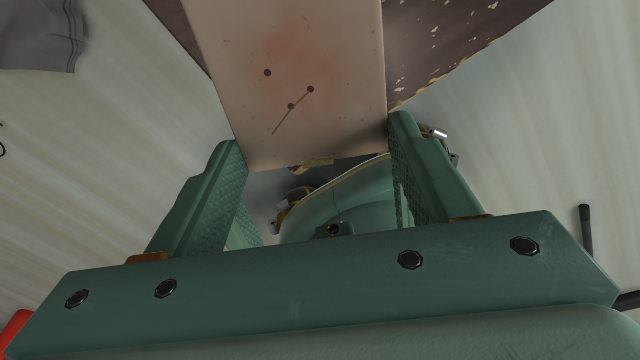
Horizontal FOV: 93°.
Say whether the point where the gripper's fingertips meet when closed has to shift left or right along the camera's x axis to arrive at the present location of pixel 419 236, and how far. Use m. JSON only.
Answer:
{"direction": "right", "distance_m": 0.023}

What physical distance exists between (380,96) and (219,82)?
0.07 metres

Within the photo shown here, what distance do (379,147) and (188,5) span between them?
97 mm

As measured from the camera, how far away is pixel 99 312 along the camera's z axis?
0.205 feet

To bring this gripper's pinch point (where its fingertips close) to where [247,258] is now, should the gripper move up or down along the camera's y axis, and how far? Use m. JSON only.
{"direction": "down", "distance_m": 0.035}

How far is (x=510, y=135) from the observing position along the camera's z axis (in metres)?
0.81

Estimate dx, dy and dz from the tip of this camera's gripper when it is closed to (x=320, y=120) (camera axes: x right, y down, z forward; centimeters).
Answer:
(0.3, -0.9, -1.2)

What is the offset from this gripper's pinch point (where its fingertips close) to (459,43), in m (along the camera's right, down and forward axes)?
(0.114, -0.091, 0.093)

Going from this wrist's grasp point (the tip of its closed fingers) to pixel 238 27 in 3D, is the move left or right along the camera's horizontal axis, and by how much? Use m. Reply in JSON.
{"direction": "left", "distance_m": 0.028}

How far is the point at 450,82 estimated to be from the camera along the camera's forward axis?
726mm

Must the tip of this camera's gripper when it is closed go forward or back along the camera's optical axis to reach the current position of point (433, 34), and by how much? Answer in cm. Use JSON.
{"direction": "forward", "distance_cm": 9.0}

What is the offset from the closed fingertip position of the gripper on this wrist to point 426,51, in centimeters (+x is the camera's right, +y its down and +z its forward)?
(8.9, -8.6, 9.7)

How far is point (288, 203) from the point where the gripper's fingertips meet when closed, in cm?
63.1

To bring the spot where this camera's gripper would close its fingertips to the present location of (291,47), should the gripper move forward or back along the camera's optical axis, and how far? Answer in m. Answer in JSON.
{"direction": "back", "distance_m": 0.031}

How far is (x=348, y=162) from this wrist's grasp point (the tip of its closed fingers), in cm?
71.0

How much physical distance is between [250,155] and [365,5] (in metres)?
0.08

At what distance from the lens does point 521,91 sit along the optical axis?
74.0cm

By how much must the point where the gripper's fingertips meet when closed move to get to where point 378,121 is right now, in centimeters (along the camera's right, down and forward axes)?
(3.0, -0.9, -1.1)

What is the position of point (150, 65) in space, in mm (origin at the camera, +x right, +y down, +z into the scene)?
(-386, -261, 701)

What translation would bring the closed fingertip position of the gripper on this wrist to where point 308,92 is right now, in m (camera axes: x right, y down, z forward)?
(-0.002, -0.020, -0.020)
